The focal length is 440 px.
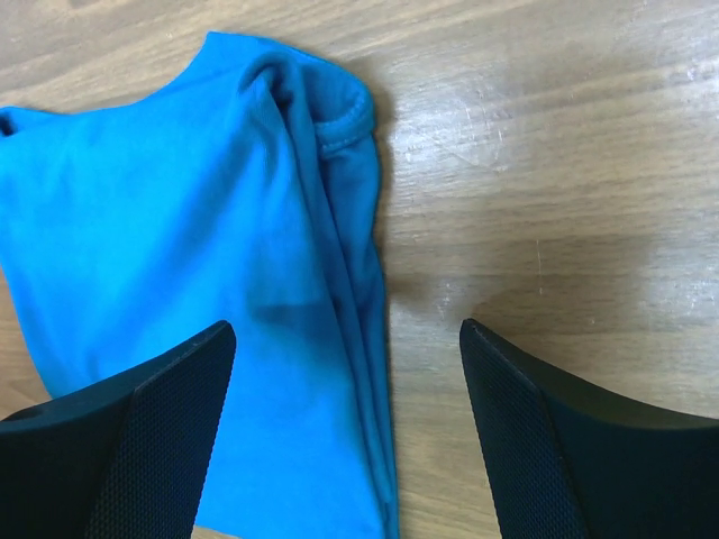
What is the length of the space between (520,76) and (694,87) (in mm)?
41

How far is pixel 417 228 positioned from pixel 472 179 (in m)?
0.025

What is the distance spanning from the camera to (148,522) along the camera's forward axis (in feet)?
0.301

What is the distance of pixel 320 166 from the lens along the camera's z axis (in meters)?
0.147

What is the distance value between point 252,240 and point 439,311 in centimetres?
7.0

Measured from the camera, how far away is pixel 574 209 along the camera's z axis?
126mm

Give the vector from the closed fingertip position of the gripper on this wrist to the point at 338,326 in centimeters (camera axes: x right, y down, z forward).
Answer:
(-0.2, -0.1, 0.6)

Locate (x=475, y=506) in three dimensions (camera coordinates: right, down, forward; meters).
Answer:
(0.044, 0.092, 0.171)

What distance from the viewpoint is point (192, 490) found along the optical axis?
0.114m

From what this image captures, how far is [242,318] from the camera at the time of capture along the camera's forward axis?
0.169 meters

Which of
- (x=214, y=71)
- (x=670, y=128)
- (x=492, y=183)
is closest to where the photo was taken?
(x=670, y=128)

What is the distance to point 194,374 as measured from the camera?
116mm

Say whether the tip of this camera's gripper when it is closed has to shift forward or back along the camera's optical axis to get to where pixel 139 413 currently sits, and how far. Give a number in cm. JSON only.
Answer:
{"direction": "back", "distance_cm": 6.0}

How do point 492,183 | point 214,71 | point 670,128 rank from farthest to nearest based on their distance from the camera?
point 214,71 → point 492,183 → point 670,128

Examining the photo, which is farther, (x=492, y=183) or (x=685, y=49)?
(x=492, y=183)

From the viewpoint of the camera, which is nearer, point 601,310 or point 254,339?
point 601,310

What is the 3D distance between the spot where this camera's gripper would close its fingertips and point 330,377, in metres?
0.025

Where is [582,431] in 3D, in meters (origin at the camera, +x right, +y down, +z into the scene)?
(0.034, 0.025, 0.068)

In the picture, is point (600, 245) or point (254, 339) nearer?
point (600, 245)

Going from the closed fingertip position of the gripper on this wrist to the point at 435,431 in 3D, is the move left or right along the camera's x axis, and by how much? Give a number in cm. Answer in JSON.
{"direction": "right", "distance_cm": 3.4}

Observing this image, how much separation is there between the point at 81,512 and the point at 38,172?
0.187 meters

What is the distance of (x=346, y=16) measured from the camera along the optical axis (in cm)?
13.9

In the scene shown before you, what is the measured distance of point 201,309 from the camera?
179 mm

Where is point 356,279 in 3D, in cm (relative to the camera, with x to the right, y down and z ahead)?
(-0.2, 0.3, 15.6)

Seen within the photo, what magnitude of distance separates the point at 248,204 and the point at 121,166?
6.4 centimetres

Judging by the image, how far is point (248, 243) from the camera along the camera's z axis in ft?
0.512
